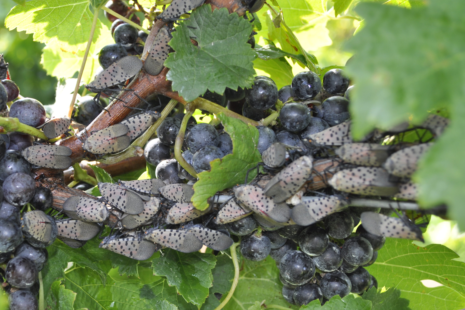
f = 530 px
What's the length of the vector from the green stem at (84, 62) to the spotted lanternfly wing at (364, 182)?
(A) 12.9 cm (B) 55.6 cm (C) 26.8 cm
A
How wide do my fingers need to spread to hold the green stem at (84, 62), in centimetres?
0.2 cm
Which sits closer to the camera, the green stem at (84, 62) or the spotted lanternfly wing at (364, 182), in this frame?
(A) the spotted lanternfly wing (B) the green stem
A
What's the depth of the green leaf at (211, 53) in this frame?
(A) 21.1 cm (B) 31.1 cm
A
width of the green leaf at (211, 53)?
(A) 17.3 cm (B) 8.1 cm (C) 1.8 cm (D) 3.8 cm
D
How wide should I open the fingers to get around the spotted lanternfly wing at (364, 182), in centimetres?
0.9 cm
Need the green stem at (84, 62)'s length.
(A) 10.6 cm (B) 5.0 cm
B
